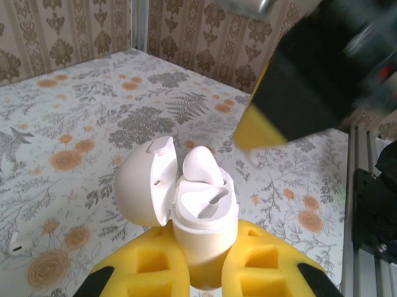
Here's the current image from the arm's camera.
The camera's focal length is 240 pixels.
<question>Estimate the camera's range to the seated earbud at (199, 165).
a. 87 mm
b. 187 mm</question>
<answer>a</answer>
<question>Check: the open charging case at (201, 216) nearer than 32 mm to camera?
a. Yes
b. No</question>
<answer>b</answer>
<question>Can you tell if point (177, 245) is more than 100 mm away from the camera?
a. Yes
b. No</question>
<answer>b</answer>
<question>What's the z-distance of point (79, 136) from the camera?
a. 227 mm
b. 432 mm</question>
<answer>b</answer>
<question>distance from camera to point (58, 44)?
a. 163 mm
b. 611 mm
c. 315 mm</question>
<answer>b</answer>
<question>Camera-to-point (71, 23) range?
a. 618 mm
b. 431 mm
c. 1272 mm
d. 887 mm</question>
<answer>a</answer>
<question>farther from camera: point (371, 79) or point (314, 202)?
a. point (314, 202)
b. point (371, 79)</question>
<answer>a</answer>
